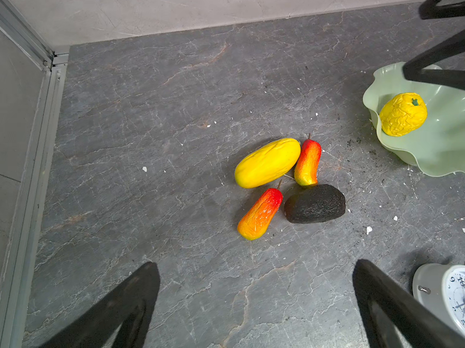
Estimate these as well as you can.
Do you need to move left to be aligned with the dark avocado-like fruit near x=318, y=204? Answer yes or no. no
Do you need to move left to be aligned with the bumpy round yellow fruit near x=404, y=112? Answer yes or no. no
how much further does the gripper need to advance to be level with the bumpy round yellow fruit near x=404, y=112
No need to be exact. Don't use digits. twenty-eight centimetres
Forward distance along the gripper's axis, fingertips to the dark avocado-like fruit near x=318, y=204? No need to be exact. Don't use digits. sixteen centimetres
